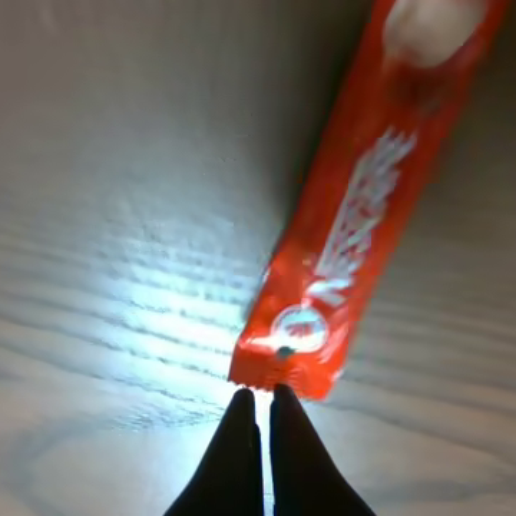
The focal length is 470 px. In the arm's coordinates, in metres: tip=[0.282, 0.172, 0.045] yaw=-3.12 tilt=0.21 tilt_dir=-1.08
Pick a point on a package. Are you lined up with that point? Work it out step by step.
Package: at (426, 37)
Spot straight below the gripper: (266, 344)
Offset right in the image ≈ 0.037 m
Offset up in the image ≈ 0.081 m
Image right, in the arm's axes = (cos(yaw), sin(yaw)) = (cos(-3.12), sin(-3.12)) = (-1.000, -0.022)
Image up, in the arm's axes = (-sin(yaw), cos(yaw)) = (0.022, -1.000)
Move = offset right · image right + offset up · image up = 0.037 · (-1.000, -0.022) + 0.081 · (0.022, -1.000) = (-0.035, -0.082) m
Goal = tip + move = (0.282, 0.172) + (-0.035, -0.082) = (0.247, 0.090) m
Distance to move = √((-0.035)² + (-0.082)²) = 0.089 m
Lined up (within 0.02 m)? 0.089 ≥ 0.02, so no
